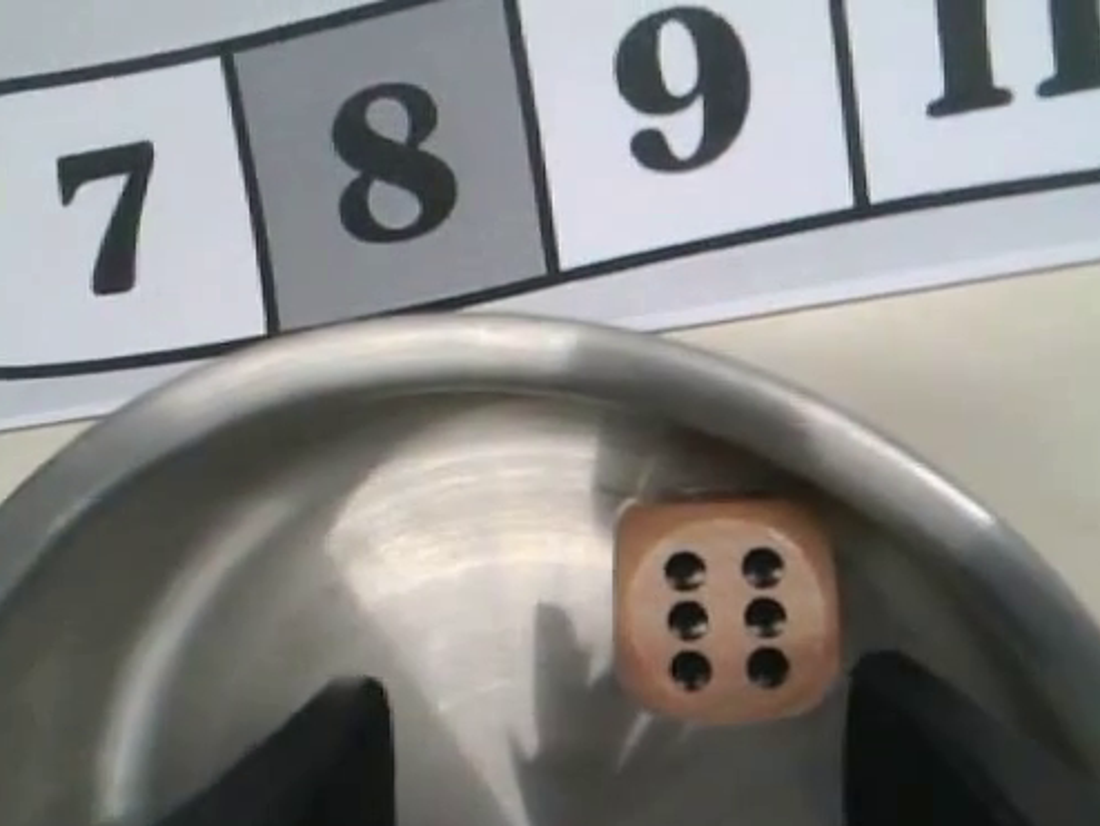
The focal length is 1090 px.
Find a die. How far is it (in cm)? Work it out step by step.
Position in the image: (727, 591)
Edges: (722, 499), (730, 724)
Apparent span = √((730 - 722)² + (724 - 499)²) = 225 px
True span ≈ 3.0 cm
Distance = focal length · true span / apparent span = 1090 · 3.0 / 225 = 14.5 cm
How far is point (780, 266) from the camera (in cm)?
16.4
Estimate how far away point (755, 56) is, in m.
0.162
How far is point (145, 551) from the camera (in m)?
0.165
